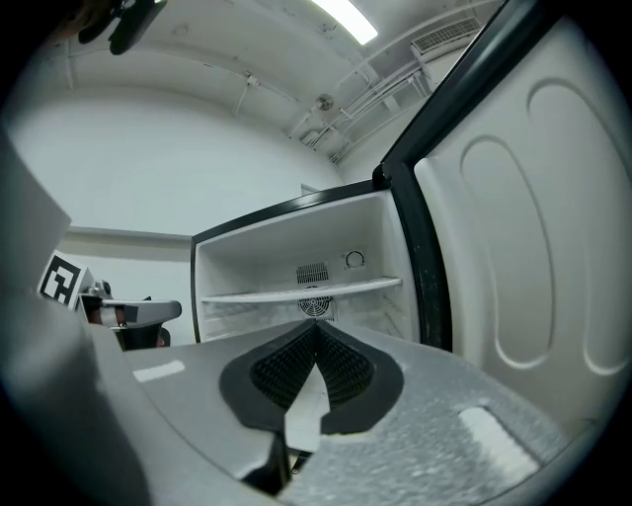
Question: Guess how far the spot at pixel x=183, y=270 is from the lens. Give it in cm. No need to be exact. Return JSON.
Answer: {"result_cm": 78}

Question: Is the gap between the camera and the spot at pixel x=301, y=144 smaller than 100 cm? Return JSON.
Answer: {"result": false}

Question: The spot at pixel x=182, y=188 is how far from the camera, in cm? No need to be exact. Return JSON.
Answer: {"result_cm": 79}

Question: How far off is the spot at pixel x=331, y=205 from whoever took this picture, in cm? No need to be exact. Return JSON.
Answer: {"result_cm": 19}

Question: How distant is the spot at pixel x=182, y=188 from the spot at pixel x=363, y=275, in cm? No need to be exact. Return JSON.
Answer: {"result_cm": 123}

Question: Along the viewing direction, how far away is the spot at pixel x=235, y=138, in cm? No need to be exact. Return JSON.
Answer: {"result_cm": 113}

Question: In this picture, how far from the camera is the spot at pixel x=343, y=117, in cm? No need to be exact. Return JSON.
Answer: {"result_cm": 145}

